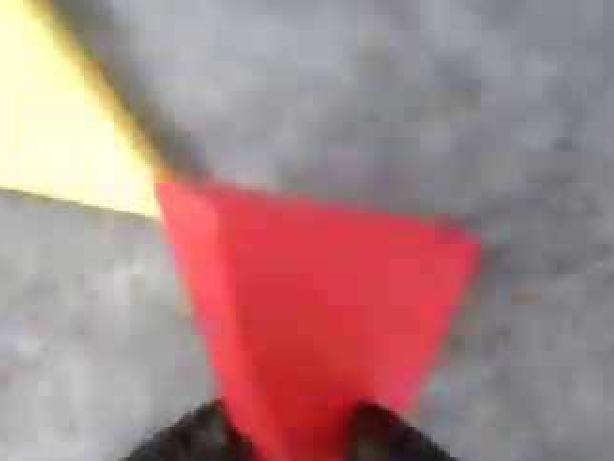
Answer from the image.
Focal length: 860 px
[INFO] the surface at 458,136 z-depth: 0.13 m.
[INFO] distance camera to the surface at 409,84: 0.13 m.
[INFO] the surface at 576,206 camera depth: 0.13 m.
